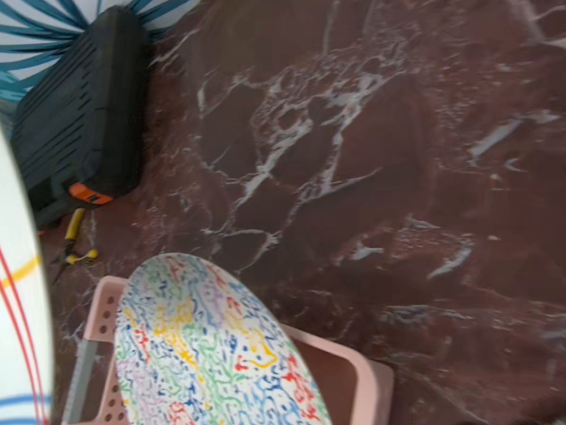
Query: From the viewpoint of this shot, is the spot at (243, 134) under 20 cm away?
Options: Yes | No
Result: No
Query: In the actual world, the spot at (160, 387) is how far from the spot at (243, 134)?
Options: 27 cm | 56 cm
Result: 27 cm
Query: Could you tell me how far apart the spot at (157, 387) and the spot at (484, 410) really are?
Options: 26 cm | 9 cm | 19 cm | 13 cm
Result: 26 cm
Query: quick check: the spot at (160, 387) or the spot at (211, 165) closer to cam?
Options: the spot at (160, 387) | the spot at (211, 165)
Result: the spot at (160, 387)
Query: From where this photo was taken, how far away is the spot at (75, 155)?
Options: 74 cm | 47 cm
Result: 47 cm
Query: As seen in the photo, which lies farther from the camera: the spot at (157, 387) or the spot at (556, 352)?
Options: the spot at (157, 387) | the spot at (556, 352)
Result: the spot at (157, 387)
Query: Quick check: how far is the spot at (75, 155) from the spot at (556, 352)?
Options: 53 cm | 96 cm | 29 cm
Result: 53 cm
